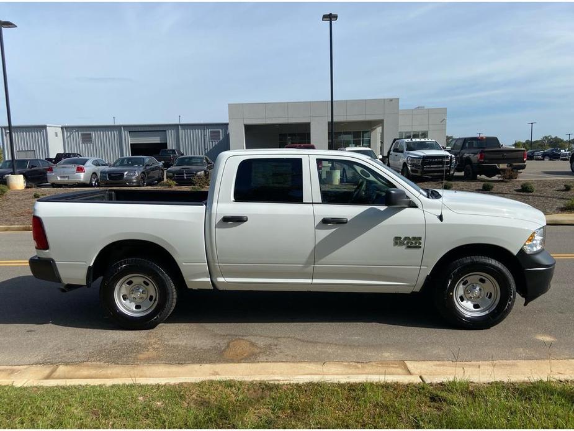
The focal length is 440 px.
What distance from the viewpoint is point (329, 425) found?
2.84m

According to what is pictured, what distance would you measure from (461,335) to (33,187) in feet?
74.5

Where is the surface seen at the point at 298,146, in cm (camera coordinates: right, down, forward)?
(53, -330, 2122)

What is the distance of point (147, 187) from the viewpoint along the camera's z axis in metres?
20.2

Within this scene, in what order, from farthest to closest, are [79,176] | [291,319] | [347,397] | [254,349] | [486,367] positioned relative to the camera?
[79,176]
[291,319]
[254,349]
[486,367]
[347,397]

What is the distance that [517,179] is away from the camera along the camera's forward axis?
66.3 feet

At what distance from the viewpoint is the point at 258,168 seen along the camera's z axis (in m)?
4.76

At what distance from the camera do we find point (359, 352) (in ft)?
14.0

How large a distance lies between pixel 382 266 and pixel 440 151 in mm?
16515

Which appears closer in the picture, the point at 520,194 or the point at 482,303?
the point at 482,303

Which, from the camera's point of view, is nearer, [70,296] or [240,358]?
[240,358]

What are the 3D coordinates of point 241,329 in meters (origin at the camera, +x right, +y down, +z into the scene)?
(-0.50, 1.26, 4.91)

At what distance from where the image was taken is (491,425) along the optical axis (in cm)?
276

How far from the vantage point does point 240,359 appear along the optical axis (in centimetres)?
416

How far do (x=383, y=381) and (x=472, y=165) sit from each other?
18448 millimetres

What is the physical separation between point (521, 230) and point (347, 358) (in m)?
2.19

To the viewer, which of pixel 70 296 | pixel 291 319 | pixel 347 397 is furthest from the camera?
pixel 70 296

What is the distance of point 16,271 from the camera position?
24.6ft

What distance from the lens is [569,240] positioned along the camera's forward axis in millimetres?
10031

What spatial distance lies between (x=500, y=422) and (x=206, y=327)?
314cm

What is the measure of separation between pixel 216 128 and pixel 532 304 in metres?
44.1

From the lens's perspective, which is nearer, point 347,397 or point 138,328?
point 347,397

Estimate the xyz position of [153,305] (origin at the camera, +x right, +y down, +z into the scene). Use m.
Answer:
(-1.46, 0.99, 4.88)
